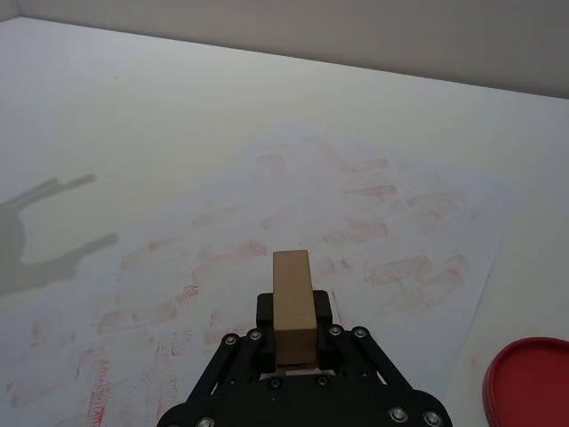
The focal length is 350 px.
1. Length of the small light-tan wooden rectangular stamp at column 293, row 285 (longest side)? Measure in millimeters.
Roughly 54 millimeters
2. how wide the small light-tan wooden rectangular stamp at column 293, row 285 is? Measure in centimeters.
Roughly 1.9 centimeters
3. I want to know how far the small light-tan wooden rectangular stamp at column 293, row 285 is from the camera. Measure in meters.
Roughly 0.162 meters
